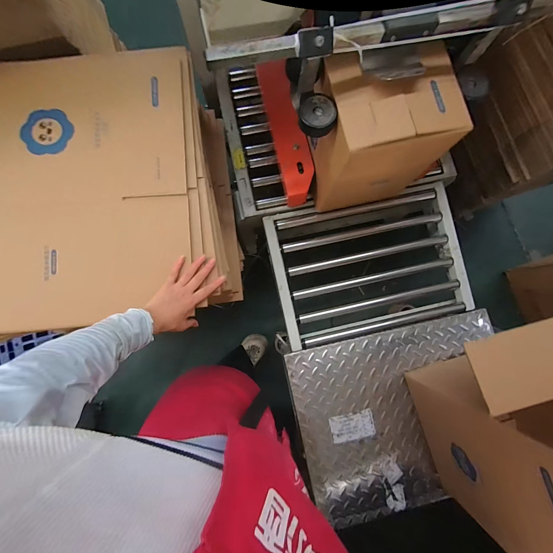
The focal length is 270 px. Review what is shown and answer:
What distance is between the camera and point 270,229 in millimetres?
845

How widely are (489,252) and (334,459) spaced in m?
1.372

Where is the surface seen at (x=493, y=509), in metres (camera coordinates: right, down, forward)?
(0.457, 0.491, 0.574)

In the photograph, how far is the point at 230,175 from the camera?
34.61 inches

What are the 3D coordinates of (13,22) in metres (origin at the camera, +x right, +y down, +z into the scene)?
(-0.597, -0.576, 0.618)

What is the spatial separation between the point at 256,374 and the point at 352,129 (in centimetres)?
110.7

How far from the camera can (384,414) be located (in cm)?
81.4

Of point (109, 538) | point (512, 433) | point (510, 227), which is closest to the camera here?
point (109, 538)

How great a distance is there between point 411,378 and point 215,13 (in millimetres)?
952

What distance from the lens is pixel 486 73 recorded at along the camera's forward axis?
0.816 meters

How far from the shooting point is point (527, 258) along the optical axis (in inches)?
59.16

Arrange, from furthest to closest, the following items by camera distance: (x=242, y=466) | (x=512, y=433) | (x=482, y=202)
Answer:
(x=482, y=202)
(x=512, y=433)
(x=242, y=466)

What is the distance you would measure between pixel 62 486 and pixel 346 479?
0.840 metres

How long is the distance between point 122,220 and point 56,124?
0.270 metres

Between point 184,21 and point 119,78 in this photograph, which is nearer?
point 119,78

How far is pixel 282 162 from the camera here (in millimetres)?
781

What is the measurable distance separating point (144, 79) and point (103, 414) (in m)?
1.358

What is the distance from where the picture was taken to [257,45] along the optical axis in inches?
17.79

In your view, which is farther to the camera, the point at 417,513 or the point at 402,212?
the point at 417,513

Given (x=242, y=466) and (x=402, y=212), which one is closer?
(x=242, y=466)

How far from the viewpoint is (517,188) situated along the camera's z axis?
913 millimetres

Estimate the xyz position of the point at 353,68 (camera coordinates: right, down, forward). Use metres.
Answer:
(0.154, -0.417, 0.545)

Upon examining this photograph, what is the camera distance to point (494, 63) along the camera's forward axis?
2.586ft
